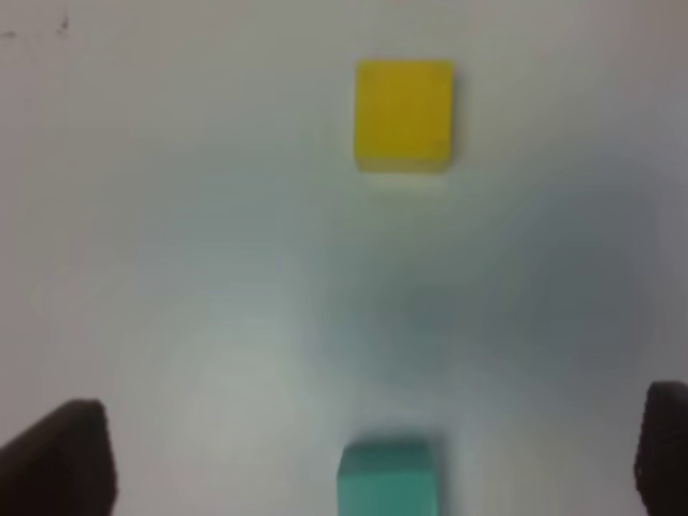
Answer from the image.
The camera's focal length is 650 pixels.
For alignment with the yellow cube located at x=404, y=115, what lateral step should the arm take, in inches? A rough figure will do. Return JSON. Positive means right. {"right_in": 1}
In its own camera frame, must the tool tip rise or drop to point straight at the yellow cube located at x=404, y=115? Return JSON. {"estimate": "up"}
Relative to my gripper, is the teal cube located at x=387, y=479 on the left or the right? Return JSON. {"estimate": "right"}
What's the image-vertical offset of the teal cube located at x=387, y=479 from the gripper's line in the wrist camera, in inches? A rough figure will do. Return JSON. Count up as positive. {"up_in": -4}
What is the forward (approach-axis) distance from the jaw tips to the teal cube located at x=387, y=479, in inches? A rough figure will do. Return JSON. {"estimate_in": 4}
